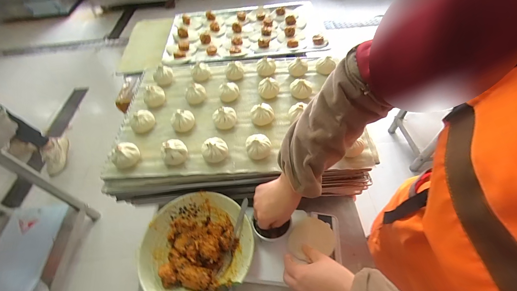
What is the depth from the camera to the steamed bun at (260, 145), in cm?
50.7
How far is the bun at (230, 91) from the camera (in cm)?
61.9
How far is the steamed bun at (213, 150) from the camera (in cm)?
51.1
